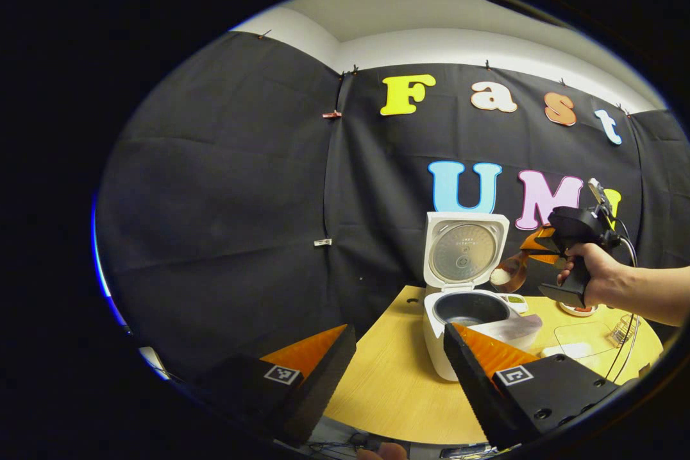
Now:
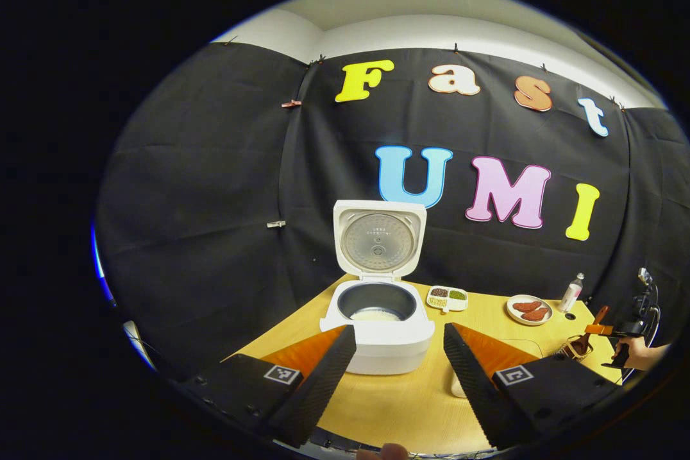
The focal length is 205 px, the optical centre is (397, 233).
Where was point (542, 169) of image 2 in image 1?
[575, 179]
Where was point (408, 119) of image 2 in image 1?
[457, 134]
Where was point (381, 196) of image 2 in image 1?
[436, 210]
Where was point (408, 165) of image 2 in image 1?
[461, 179]
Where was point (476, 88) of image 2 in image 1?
[513, 106]
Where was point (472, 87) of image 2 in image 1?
[510, 104]
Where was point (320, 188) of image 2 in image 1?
[370, 205]
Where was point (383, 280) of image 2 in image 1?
[465, 289]
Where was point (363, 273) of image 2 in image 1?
[446, 285]
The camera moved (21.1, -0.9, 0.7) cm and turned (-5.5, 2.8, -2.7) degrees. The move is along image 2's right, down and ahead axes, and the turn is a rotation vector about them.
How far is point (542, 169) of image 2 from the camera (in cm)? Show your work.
Match in image 1: (575, 179)
Lens distortion: too large to triangulate
Depth by eye ≈ 65.7 cm
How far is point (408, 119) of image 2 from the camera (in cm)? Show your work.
Match in image 1: (457, 134)
Lens distortion: too large to triangulate
Depth by eye ≈ 75.6 cm
